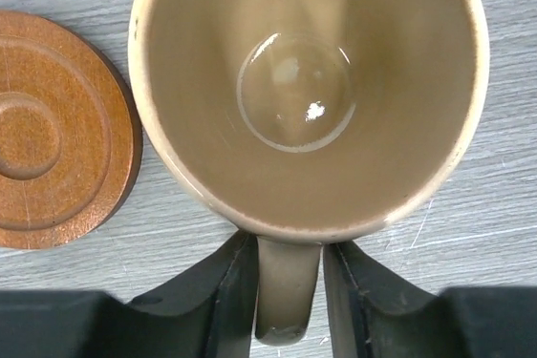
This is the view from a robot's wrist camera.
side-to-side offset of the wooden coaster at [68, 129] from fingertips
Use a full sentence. The off-center distance of the wooden coaster at [68, 129] from the gripper centerline is 10.4 cm left.
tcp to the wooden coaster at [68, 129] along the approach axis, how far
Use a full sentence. The gripper's remaining advance to be level with the wooden coaster at [68, 129] is 5.0 cm.
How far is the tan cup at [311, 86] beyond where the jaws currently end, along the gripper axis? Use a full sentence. The along-axis distance from the fingertips to the tan cup at [311, 86] works out to 5.8 cm.
